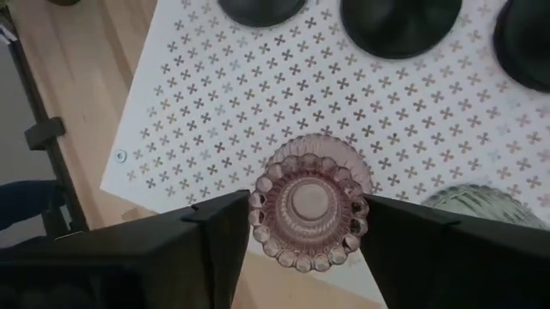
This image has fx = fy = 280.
Query: Is the white perforated board near (216, 112) nearer to the camera than the pink candle holder near (308, 213), or the other way round? Tell me briefly.
Result: The pink candle holder is in front.
Query: depth check: the point at (370, 55) vs the point at (3, 113), which is farther
Tell me briefly.
Result: That would be the point at (3, 113).
Query: In terms of distance to the camera, which is greater: the point at (479, 175) or the point at (170, 153)? Tell me briefly.
Result: The point at (170, 153) is the farther one.
Query: How far from the camera would you say the point at (192, 67) is? Tell me briefly.
Result: The camera is 19.4cm from the point at (192, 67).
Query: What's the distance between the point at (192, 67) and the pink candle holder near (308, 213)? Tell me briefly.
Result: That's roughly 14.7cm.
Query: distance camera the point at (520, 83)
Tell me briefly.
Result: 16.0cm or so.
Query: How much distance separates the camera from the point at (266, 79)? Tell me briefly.
Result: 18.5cm, roughly.
